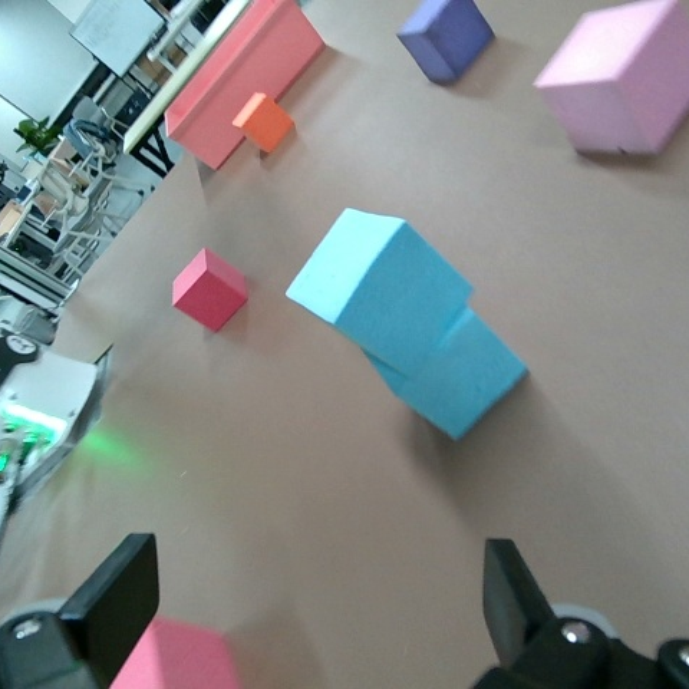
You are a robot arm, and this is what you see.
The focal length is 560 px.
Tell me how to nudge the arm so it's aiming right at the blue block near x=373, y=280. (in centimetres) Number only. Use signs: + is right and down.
[+1.7, -7.9]
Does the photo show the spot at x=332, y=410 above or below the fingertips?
above
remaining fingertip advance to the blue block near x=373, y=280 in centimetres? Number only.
10.9
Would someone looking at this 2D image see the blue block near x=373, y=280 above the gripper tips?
yes
